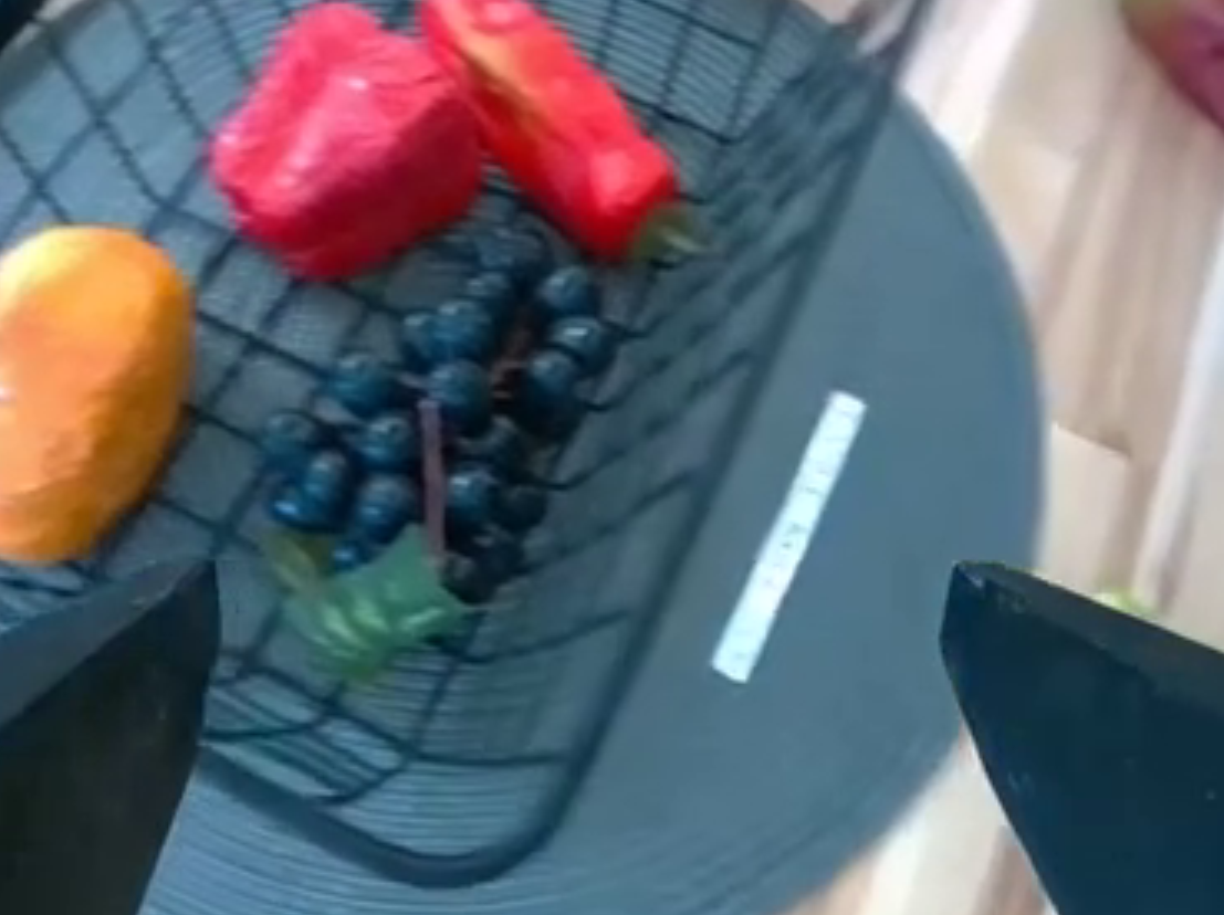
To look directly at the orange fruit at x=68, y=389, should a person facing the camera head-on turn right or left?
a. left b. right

b. right

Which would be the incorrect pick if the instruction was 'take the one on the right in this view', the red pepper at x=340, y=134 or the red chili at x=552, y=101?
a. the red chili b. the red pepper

b. the red pepper

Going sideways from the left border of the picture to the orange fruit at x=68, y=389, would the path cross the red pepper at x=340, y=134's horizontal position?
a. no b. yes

a. no

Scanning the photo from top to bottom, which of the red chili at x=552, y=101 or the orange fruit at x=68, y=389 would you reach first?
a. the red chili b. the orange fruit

a. the red chili

